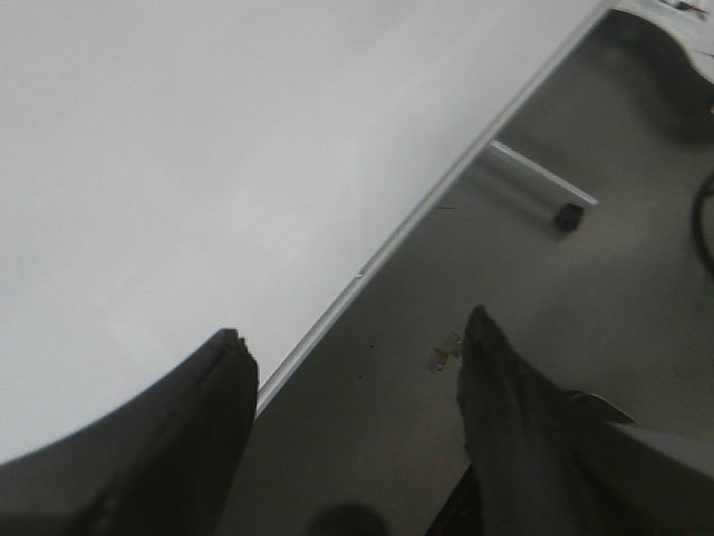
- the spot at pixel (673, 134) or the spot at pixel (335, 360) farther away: spot at pixel (673, 134)
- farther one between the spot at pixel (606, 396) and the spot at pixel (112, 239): spot at pixel (606, 396)
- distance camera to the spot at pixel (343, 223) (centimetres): 46.6
